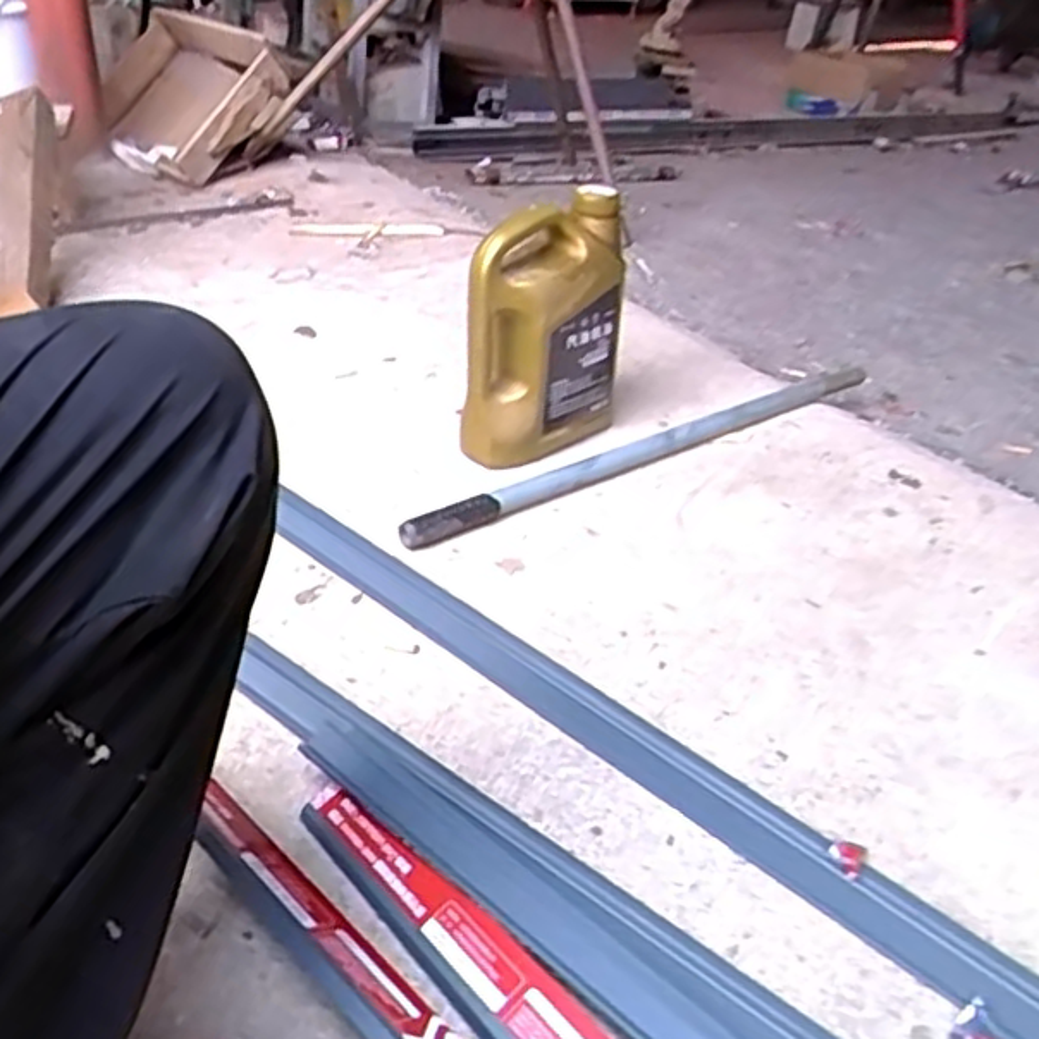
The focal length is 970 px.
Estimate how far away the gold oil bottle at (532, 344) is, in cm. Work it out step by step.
Edges: (550, 204), (534, 462)
True size: about 28.0 cm
Size in pixels = sqrt((550 - 534)^2 + (462 - 204)^2) = 258 px
Distance from the camera = focal length * true size / size in pixels = 970 * 28.0 / 258 = 105.3 cm
